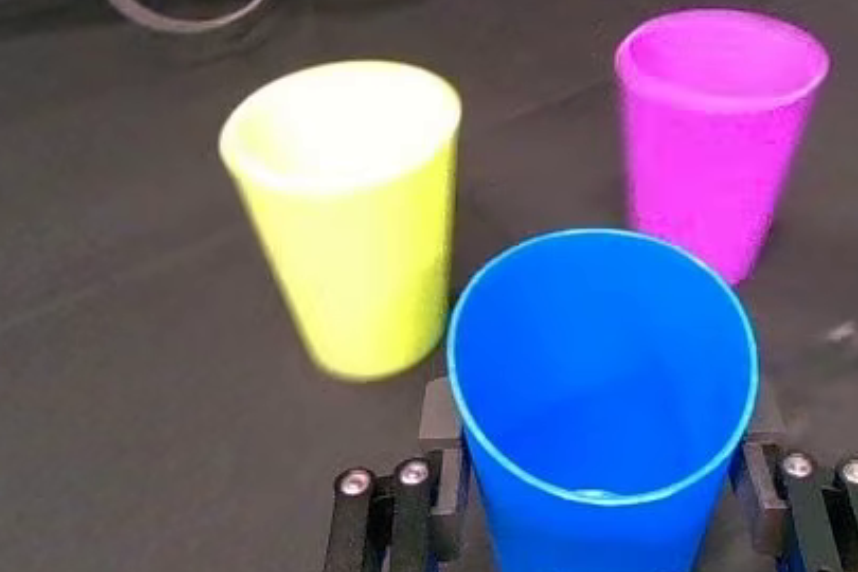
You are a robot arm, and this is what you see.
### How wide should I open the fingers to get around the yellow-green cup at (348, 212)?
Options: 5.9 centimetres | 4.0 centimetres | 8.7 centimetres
5.9 centimetres

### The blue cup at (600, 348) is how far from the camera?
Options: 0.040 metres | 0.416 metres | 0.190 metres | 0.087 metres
0.190 metres

